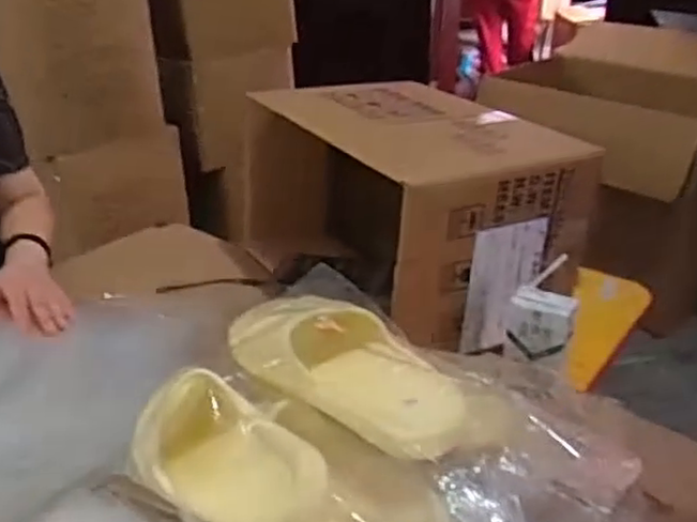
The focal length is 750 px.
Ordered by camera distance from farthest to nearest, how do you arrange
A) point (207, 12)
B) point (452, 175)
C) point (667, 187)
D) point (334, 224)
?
1. point (207, 12)
2. point (667, 187)
3. point (334, 224)
4. point (452, 175)

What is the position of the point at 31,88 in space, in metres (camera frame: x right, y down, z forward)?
(-0.792, -0.432, 1.876)

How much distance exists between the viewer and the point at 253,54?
6.562 feet

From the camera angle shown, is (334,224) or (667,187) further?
(667,187)

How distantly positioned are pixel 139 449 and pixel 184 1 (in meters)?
1.54

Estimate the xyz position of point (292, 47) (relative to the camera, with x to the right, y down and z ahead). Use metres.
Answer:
(-0.155, -0.596, 2.088)

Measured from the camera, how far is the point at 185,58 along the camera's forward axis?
194.6 cm

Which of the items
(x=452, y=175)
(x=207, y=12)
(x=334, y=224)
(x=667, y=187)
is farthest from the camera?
(x=207, y=12)

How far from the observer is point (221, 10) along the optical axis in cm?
192.8

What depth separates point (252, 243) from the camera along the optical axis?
1069 millimetres

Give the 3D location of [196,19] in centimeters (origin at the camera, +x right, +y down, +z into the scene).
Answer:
(-39.0, -61.9, 192.1)

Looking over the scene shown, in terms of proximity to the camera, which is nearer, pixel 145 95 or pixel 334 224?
pixel 334 224

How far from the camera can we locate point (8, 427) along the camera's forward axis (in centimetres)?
74.0

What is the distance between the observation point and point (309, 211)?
1.05 meters

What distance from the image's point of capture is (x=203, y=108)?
198.9 centimetres

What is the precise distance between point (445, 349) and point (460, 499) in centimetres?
32.1

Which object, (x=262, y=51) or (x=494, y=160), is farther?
(x=262, y=51)

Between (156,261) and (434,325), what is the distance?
0.49 meters

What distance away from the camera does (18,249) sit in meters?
1.02

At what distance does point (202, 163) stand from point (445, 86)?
114.5cm

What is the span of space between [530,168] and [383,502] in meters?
0.37

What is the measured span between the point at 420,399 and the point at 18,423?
42.0 cm

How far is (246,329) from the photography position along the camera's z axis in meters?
0.66
